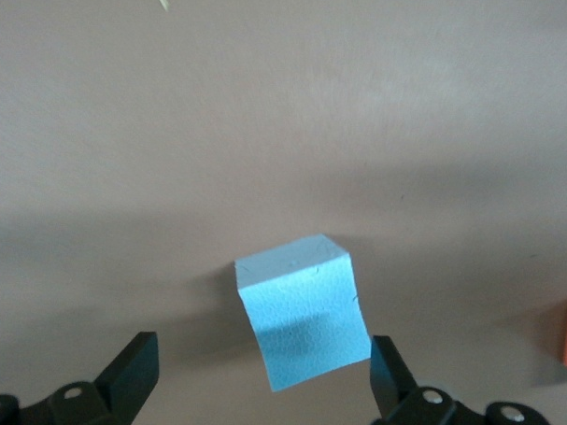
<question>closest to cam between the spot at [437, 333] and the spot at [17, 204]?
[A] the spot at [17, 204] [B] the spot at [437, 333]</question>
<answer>A</answer>
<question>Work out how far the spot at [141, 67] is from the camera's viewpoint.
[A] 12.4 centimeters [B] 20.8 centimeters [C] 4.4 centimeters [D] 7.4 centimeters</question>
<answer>B</answer>
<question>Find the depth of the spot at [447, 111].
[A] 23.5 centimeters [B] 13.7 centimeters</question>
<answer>A</answer>
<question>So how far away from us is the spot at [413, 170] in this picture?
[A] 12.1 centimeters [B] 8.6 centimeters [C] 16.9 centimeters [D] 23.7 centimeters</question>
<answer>D</answer>
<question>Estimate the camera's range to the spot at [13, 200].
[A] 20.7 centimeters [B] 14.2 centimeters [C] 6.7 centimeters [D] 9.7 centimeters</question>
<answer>A</answer>
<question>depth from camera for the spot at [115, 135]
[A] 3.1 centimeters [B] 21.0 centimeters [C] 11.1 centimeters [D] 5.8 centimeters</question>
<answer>B</answer>
